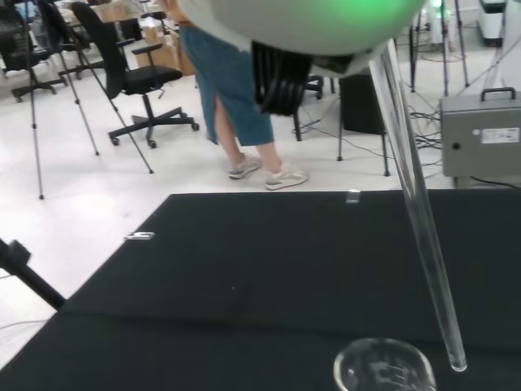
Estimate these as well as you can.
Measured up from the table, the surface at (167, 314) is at 0 mm.
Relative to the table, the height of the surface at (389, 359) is 74 mm.
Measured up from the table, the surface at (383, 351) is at 82 mm.
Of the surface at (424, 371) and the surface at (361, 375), the surface at (361, 375) is lower.
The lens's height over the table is 369 mm.
